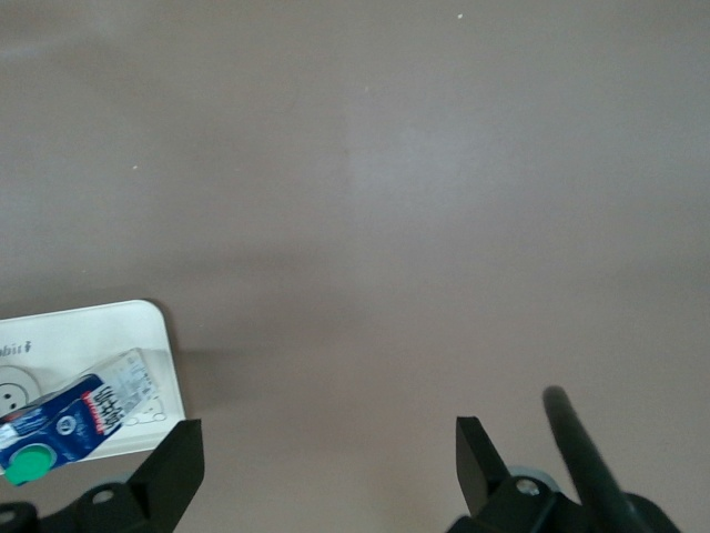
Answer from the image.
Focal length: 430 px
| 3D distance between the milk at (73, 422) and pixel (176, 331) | 19cm. |
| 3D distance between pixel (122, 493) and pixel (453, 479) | 66cm. |
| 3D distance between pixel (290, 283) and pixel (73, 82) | 38cm. |
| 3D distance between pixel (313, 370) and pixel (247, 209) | 25cm. |
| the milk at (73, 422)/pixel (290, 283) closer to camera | The milk at (73, 422). |
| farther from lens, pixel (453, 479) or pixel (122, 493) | Pixel (453, 479). |
